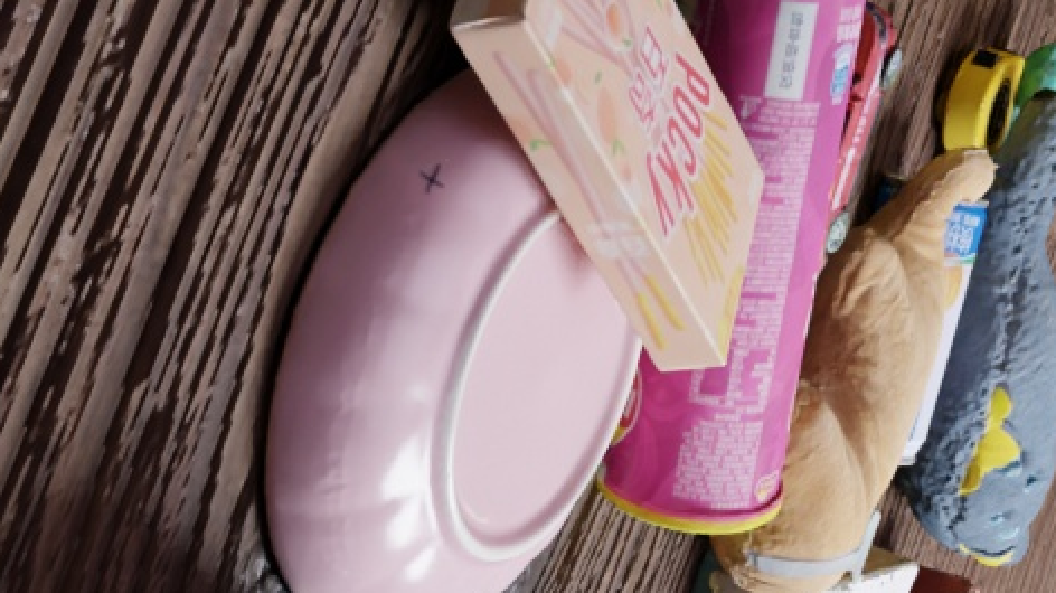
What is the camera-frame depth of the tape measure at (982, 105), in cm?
106.0
